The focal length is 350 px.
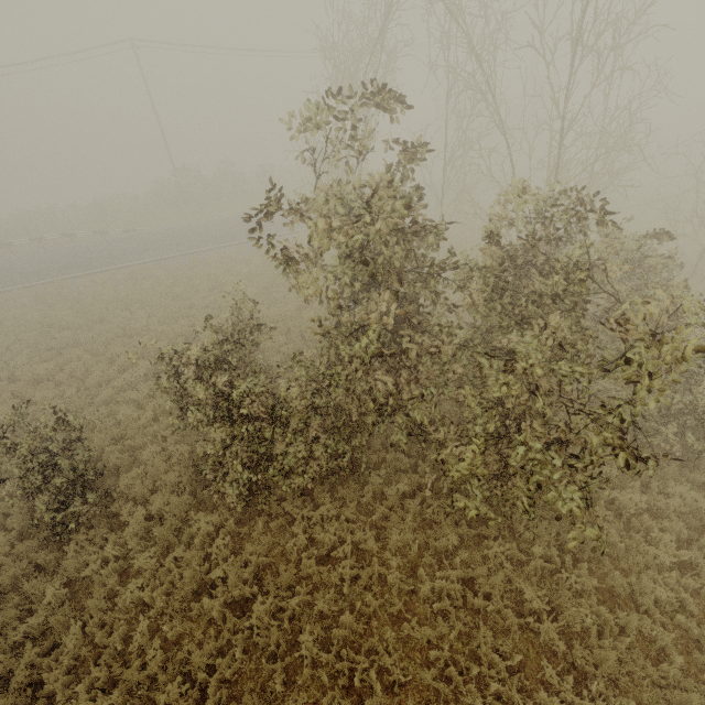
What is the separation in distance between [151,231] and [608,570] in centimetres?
3236

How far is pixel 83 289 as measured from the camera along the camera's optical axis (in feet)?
65.9

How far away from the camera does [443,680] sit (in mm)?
5578

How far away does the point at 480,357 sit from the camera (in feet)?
17.7

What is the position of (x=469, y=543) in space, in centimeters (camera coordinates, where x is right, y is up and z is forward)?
(255, -415, 765)

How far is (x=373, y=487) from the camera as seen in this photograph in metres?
8.62

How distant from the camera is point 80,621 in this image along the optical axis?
663 cm

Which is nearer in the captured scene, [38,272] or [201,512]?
[201,512]

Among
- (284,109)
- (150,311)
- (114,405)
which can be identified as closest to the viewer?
(114,405)

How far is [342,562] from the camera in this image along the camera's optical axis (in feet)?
23.8

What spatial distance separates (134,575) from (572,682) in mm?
8502

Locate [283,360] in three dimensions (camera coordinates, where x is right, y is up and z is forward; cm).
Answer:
(-255, -31, 1307)

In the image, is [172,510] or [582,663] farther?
[172,510]

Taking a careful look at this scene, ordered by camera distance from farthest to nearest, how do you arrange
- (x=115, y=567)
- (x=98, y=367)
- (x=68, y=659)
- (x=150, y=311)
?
(x=150, y=311)
(x=98, y=367)
(x=115, y=567)
(x=68, y=659)

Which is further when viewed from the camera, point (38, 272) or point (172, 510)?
point (38, 272)

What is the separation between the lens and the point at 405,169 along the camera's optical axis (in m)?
6.97

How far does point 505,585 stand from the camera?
6.61 metres

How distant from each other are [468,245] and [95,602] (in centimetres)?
2094

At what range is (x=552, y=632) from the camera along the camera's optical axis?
20.2ft

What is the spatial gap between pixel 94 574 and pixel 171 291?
14.5 meters

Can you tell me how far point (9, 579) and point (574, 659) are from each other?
11.0 metres

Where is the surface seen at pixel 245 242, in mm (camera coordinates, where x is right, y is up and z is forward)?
(-7346, 7497, 24109)
